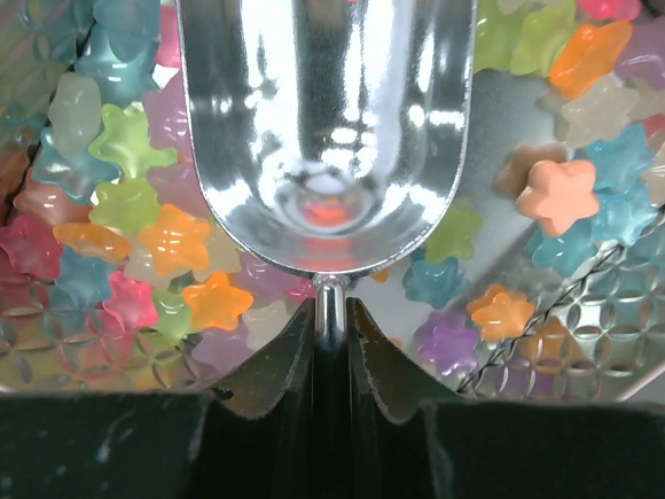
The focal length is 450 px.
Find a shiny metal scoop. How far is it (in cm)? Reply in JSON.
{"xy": [328, 122], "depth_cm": 10.6}
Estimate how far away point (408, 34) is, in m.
0.099
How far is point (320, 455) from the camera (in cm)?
9.2
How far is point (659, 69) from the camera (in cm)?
12.5
